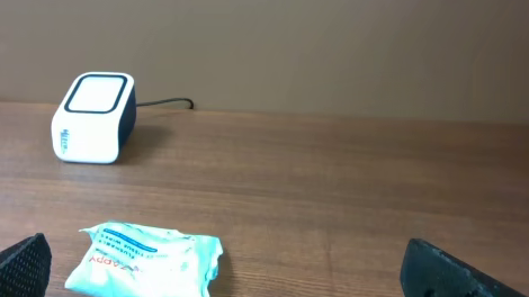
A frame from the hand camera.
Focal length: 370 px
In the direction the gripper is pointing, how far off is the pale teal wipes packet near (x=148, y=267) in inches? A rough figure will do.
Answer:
6 inches.
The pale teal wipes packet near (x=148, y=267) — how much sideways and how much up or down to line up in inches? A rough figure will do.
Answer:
Left 2 inches, down 6 inches.
